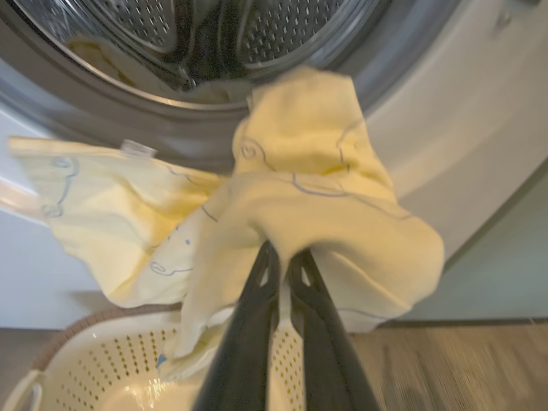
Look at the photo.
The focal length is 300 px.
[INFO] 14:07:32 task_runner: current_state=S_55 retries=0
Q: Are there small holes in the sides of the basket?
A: Yes, the basket is dotted with small holes.
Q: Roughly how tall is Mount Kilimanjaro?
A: Mount Kilimanjaro is about 5,895 metres tall.
Q: Can you tell me whether the basket at (96, 364) or point (455, 171) is closer to the camera?
A: Point (455, 171) sits closer.
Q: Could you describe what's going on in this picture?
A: A dark two-fingered gripper is holding a pale yellow cloth with thin swirly lines in front of the open drum of a washing machine or dryer. Below it is a cream-coloured basket with small holes, sitting on a wood-look floor.
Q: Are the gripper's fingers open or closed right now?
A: Closed on the fabric
Q: Where along the depth axis is point (160, 408), counting from the camera (centimeters)?
A: Close to 38.3 cm.
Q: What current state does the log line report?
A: S_55
Q: How far away does point (521, 36) sit from the point where this was shot (centimeters)?
A: It's about 17.6 cm away.
